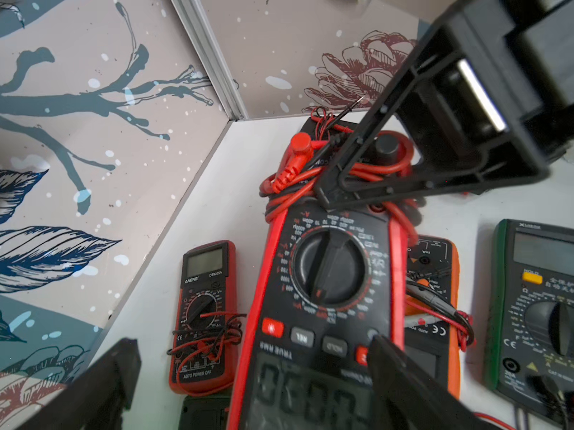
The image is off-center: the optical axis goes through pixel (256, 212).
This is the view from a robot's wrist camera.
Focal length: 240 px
Measured from the gripper fingertips, where does the orange multimeter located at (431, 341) sit? Use cm and the camera axes x right, y down, z forward, and give x, y, z. -> (16.0, 6.0, 12.1)
What are the components, in cm, of the vector that starts at the fingertips and ends at the red meter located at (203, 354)? Use camera axes x right, y down, z forward. -> (-5.8, 11.0, 19.1)
